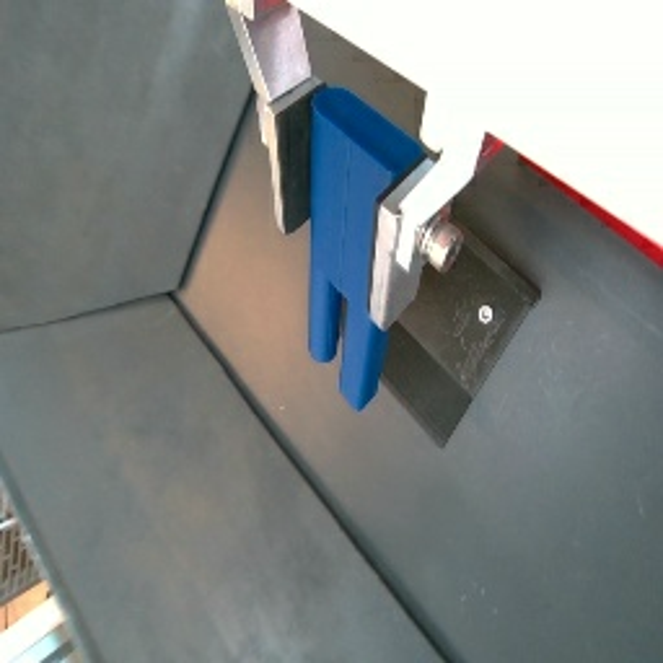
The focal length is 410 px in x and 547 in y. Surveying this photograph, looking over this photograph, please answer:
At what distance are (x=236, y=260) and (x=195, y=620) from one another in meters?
0.252

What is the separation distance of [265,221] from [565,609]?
0.349 meters

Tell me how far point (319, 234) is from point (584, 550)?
0.904 feet

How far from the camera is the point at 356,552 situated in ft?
1.189

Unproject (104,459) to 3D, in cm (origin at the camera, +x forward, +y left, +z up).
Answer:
(39.0, 21.3, -9.4)

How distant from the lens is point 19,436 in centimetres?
39.7

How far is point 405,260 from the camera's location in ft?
0.355

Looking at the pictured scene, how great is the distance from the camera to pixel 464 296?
307mm

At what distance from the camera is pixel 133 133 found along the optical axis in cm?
38.2

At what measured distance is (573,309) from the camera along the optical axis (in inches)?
11.04

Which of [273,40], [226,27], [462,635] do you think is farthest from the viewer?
[226,27]

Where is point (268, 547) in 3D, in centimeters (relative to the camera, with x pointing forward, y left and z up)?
(36.4, 5.0, -14.7)

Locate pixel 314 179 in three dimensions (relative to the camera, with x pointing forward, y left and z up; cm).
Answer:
(14.1, 0.3, 4.0)

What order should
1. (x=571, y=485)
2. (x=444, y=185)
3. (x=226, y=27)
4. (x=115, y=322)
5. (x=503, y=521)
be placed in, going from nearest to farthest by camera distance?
(x=444, y=185)
(x=571, y=485)
(x=503, y=521)
(x=226, y=27)
(x=115, y=322)

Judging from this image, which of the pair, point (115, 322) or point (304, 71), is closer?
point (304, 71)

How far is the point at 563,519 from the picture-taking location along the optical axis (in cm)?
29.4

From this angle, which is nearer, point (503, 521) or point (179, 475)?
point (503, 521)

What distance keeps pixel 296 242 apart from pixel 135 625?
287mm

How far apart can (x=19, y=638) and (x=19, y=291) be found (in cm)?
25.5

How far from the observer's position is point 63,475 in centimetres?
38.4

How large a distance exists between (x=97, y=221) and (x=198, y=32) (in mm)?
174

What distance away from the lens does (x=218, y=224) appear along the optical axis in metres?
0.424

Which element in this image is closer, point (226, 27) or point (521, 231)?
point (521, 231)
